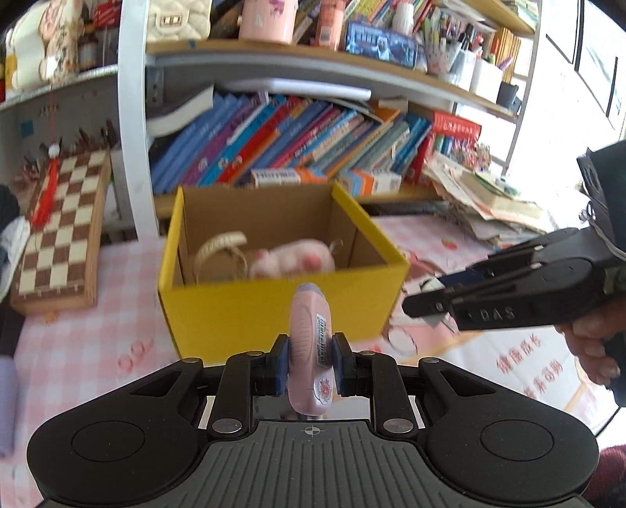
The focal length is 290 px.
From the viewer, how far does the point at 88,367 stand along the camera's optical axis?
25.2 centimetres

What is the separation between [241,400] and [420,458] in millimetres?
46

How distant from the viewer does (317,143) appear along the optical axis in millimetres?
569

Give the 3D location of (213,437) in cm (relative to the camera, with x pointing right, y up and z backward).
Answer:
(-2.3, -3.8, -5.5)

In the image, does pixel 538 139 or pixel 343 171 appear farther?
pixel 538 139

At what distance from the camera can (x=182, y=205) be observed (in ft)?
1.20

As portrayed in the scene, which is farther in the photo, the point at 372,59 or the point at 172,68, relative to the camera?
the point at 172,68

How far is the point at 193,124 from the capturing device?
17.93 inches

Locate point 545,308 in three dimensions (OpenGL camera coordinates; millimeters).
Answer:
(109, -18, -105)

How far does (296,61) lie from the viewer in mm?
468

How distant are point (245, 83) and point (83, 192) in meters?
0.31

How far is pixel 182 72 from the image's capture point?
0.52 meters

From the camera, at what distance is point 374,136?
0.61m

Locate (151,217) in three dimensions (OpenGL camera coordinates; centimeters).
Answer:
(-28.1, 9.1, -44.4)

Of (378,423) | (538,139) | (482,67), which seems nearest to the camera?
(378,423)

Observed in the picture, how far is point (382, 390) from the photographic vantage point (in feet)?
0.25

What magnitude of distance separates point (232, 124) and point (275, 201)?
7.91 inches

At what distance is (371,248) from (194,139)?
0.38 m

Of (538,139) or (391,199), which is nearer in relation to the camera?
(391,199)

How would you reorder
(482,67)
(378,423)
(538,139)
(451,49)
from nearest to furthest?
(378,423) < (451,49) < (482,67) < (538,139)

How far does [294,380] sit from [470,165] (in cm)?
81.0

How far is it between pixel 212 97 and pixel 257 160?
0.518ft

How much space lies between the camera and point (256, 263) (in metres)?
0.37
